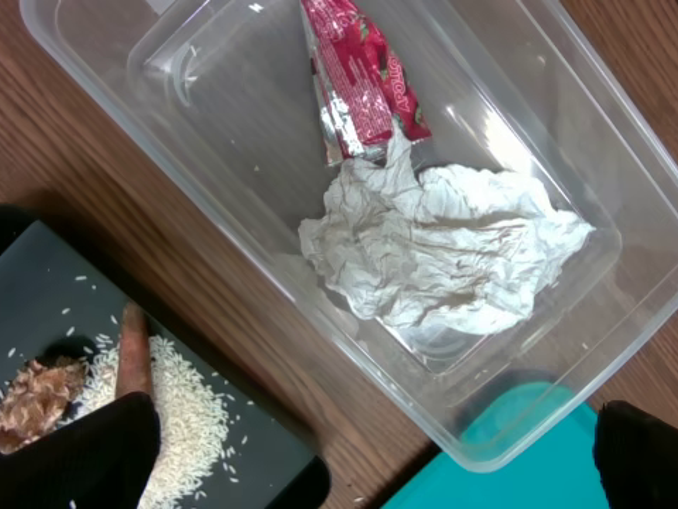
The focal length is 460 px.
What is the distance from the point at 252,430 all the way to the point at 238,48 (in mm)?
258

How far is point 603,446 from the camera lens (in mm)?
89

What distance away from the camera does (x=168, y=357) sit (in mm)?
322

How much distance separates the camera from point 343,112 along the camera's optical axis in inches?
10.95

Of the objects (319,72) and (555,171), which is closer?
(319,72)

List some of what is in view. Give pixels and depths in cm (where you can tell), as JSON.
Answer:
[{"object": "napkin", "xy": [439, 262], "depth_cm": 28.7}, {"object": "rice", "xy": [187, 410], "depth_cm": 32.7}, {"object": "clear tub", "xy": [674, 212]}, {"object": "black tray", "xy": [10, 283], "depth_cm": 31.3}]

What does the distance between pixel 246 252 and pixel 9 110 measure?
205mm

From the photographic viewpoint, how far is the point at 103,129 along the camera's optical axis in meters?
0.306

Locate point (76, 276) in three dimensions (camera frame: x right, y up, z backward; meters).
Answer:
(-0.170, -0.014, -0.314)

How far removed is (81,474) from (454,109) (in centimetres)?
29.5

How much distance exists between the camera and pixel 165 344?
321 mm

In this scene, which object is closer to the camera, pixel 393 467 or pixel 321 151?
pixel 321 151

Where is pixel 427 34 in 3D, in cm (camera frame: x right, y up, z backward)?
(6.0, 14.7, -30.3)

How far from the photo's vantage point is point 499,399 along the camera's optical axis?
32.8cm

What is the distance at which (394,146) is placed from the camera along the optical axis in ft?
0.909

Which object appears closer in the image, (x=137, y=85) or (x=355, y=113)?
(x=355, y=113)

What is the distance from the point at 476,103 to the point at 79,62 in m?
0.231

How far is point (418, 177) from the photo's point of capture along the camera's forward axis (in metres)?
0.301
